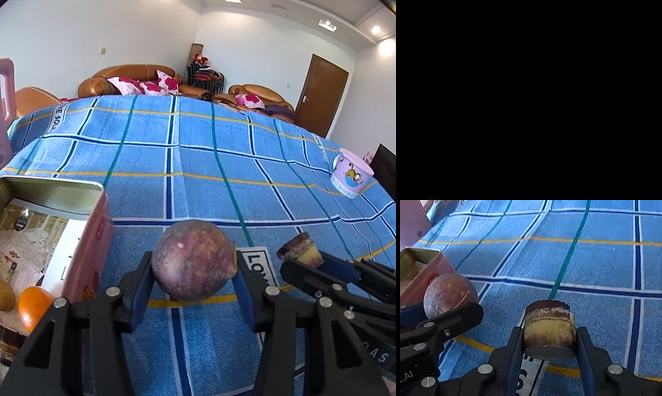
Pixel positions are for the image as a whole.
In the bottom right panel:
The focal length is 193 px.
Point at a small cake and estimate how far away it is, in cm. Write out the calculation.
Pixel: (547, 329)
Opposite edges: (523, 332), (575, 327)
Size in the image = √((575 - 523)² + (332 - 327)²) = 52 px
Actual size ≈ 3.0 cm
Distance from the camera = focal length × actual size / size in the image = 193 × 3.0 / 52 = 11.1 cm
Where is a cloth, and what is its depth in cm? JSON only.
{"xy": [640, 266], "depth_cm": 18.0}
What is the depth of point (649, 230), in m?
0.220
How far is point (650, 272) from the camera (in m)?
0.171
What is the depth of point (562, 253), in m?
0.222
